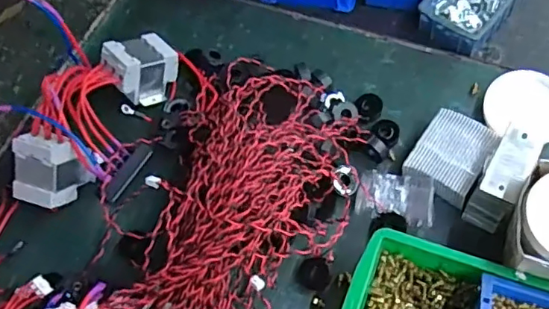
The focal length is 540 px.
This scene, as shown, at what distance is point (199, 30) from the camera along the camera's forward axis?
80.0 cm

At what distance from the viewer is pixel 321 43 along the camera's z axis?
752 mm

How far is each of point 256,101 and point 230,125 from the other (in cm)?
6.2

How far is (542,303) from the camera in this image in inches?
19.04

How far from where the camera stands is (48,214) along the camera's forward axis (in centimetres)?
69.6

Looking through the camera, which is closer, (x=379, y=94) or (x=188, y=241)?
(x=188, y=241)

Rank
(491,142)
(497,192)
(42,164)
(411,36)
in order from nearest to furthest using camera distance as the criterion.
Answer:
(497,192)
(491,142)
(42,164)
(411,36)

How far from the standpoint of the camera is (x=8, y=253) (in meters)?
0.677

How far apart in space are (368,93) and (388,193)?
150mm

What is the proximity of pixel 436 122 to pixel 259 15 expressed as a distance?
1.054 ft

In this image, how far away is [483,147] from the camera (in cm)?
58.6

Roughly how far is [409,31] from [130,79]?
0.376m

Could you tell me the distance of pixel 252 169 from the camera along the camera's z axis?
0.555 metres

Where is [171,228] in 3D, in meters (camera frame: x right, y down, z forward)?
(-0.103, 0.077, 0.578)

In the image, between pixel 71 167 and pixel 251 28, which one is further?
pixel 251 28

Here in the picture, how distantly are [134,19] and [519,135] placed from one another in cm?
55.4

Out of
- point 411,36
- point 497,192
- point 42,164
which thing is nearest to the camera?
point 497,192

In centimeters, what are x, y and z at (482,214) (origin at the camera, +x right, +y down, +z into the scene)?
(23.5, 6.7, 58.1)

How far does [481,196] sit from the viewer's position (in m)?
0.581

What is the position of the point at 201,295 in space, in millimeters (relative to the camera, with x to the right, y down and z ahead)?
(-70, 139, 544)

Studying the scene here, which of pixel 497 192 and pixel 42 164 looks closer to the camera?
pixel 497 192

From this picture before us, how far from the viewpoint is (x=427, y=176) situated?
58.9 cm

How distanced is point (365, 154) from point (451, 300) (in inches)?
8.01
